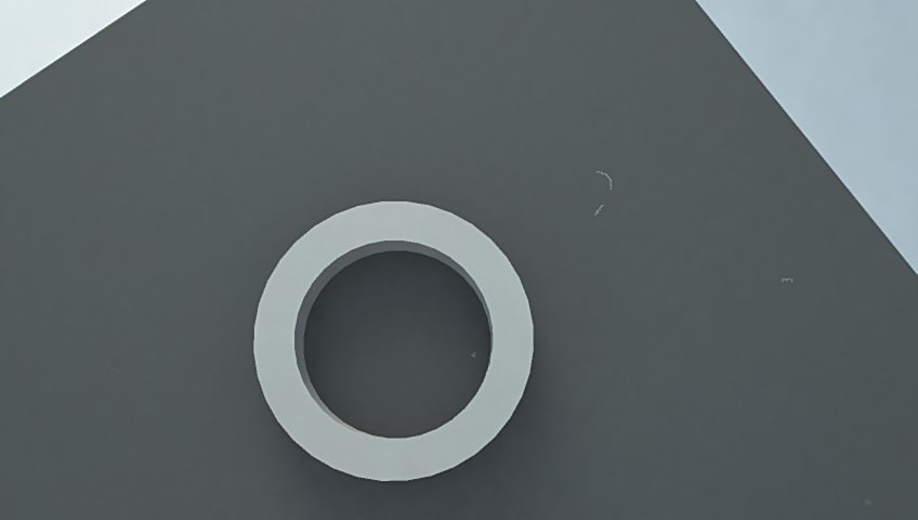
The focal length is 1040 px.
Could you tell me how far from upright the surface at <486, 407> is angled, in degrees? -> 90
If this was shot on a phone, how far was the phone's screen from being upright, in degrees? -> 81
